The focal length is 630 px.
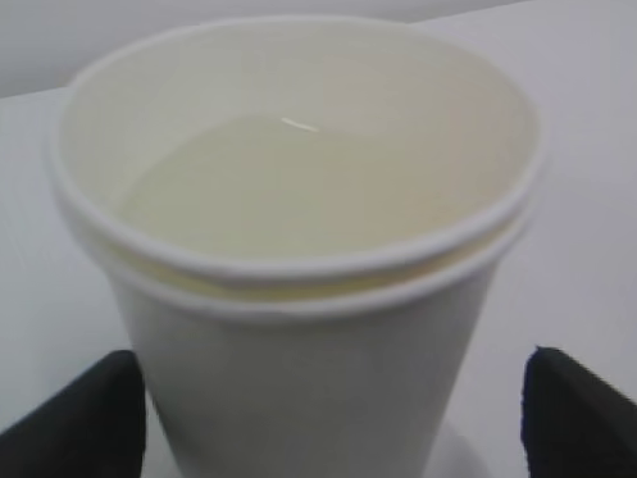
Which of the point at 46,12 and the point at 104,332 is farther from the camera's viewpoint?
the point at 46,12

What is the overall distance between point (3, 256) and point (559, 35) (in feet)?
1.077

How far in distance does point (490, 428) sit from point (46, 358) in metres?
0.117

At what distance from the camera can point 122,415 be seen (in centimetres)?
10.8

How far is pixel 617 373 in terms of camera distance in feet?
0.543

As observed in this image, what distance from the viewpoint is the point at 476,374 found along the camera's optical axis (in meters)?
0.166

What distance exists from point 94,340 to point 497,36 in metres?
0.307

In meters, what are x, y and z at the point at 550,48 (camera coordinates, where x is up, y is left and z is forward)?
(0.110, -0.133, 0.362)

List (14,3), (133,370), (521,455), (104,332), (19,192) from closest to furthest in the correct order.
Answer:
(133,370) → (521,455) → (104,332) → (19,192) → (14,3)

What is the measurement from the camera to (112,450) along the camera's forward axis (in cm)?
10.4

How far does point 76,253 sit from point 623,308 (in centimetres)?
17.2

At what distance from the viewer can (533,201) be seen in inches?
8.98

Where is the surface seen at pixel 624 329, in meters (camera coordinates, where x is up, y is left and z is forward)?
(-0.026, -0.086, 0.178)

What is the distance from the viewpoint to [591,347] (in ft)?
0.568

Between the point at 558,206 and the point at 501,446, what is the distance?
0.110 metres

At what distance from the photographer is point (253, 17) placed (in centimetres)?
35.5

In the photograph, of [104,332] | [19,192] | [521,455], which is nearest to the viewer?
[521,455]

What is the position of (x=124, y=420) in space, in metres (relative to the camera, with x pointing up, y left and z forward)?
(-0.031, 0.033, 0.109)

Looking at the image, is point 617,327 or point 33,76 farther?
point 33,76

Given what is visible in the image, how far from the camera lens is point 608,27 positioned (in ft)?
1.282

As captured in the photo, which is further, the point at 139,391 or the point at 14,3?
the point at 14,3

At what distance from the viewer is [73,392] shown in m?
0.100

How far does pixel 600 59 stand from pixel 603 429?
12.15 inches
